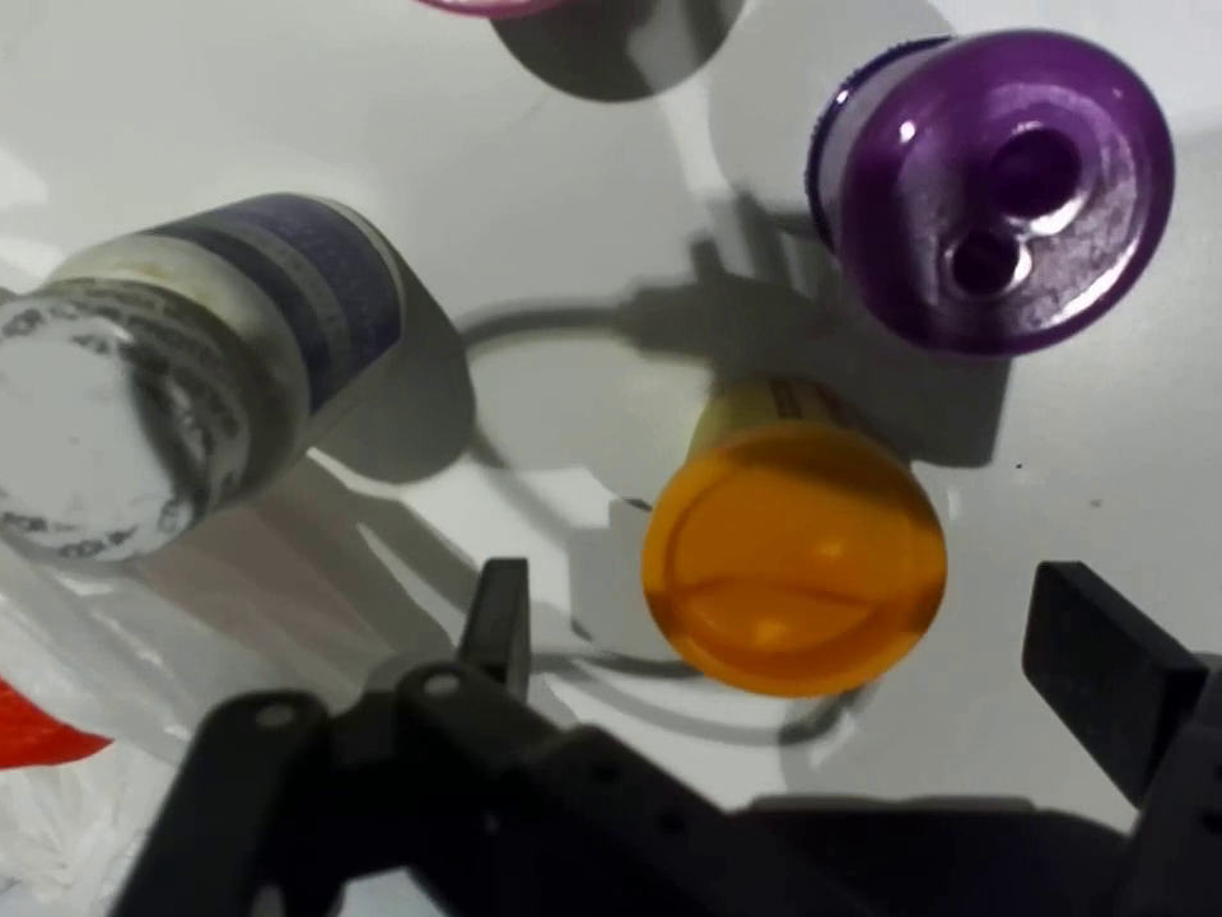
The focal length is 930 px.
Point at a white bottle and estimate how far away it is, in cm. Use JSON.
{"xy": [169, 382], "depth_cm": 12.6}
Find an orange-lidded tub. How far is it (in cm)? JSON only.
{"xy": [793, 562], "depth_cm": 16.2}
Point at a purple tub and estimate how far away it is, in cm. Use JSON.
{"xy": [1003, 191], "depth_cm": 13.0}
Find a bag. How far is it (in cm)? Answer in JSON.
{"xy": [42, 611], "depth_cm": 16.7}
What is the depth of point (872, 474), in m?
0.154
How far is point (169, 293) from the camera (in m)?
0.136
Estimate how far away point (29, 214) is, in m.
0.208
